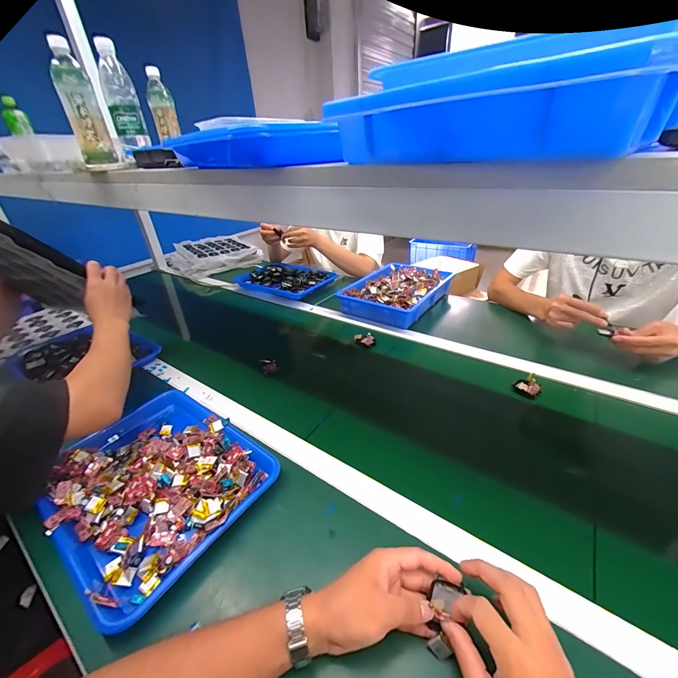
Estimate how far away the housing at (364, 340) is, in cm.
80.4
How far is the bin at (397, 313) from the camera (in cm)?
95.4
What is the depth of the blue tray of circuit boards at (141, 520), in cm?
48.2
